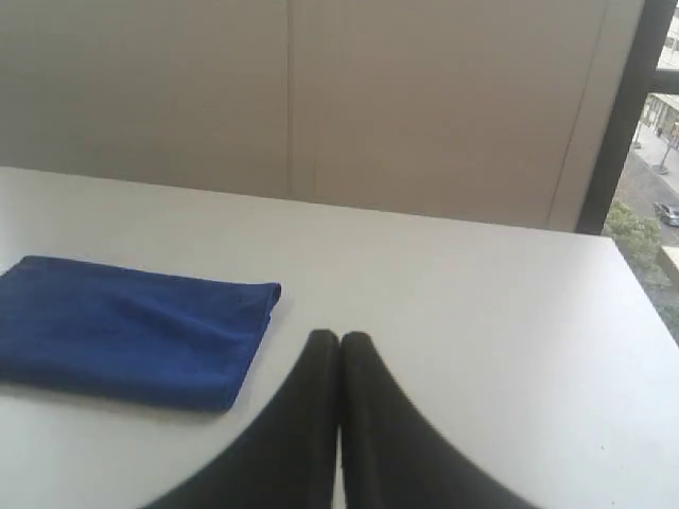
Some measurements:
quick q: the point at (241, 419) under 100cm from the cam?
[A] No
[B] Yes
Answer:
[B]
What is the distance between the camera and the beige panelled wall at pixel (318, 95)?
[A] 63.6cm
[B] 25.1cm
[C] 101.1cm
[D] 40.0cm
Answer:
[C]
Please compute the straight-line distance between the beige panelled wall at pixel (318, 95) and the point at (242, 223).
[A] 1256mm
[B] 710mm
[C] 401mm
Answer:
[C]
